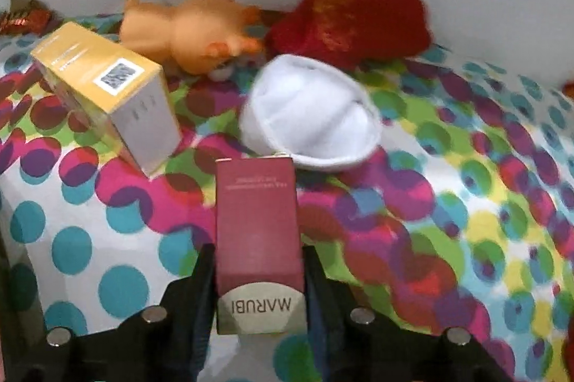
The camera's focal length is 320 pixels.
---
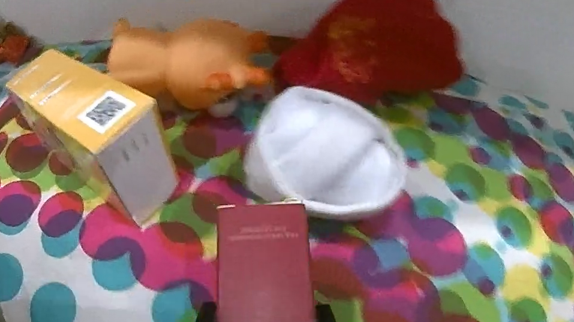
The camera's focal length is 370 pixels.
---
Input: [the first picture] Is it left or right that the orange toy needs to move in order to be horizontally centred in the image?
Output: right
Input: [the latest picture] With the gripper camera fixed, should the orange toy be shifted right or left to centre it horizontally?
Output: right
